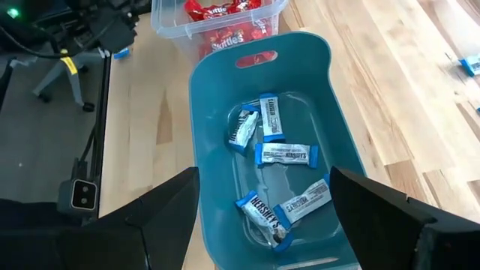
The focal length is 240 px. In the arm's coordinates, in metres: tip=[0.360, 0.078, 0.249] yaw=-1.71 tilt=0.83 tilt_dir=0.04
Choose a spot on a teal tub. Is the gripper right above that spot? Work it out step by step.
Teal tub: pixel (210, 128)
Where the gripper would land: (288, 228)
Offset right in the picture: about -0.100 m
Offset up in the picture: about 0.132 m
Picture right, in the arm's axes = (cos(yaw), sin(yaw)) = (cos(-1.71), sin(-1.71)) = (-0.139, -0.990)
Picture up, in the arm's axes = (-sin(yaw), cos(yaw)) = (0.990, -0.139)
Move = offset right * picture right + offset up * picture up = -0.100 * (-0.139, -0.990) + 0.132 * (0.990, -0.139) = (0.145, 0.081) m
New position = tip + move = (0.360, 0.078) + (0.145, 0.081) = (0.505, 0.159) m
Distance to move = sqrt(0.145^2 + 0.081^2) = 0.166 m
Lined up (within 0.02 m)? 0.166 >= 0.02, so no
